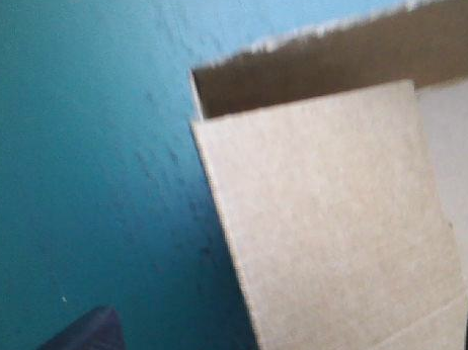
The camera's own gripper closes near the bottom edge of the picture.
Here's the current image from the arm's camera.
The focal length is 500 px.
What forward distance along the gripper's axis separates the fingertips from the box at [407, 159] in inches? approximately 3.2 in
Is the box at [407, 159] leftwards compared to the claw? nope
Camera frame question: should the TCP go up or down to point at the box at [407, 159]? up
